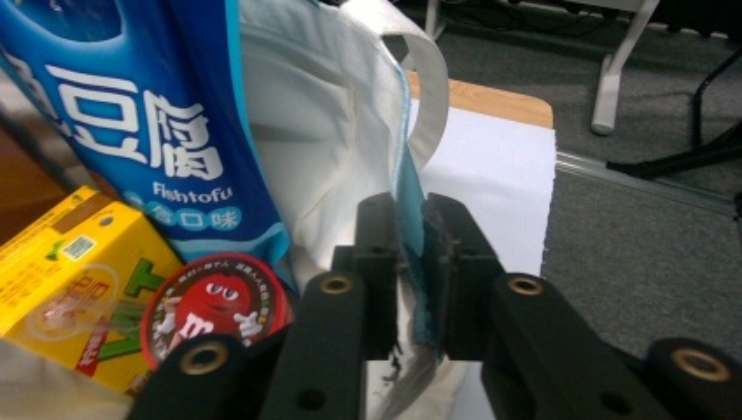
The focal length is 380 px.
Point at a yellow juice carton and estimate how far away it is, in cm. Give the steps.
Location: (88, 261)
Endpoints: (53, 357), (122, 204)
Size in pixels = sqrt((122 - 53)**2 + (357 - 204)**2) = 168 px
Real size ~ 6.8 cm
Distance from the camera = focal length * real size / size in pixels = 380 * 6.8 / 168 = 15.4 cm
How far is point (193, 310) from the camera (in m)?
0.174
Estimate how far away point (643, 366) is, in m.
0.058
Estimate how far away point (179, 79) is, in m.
0.130
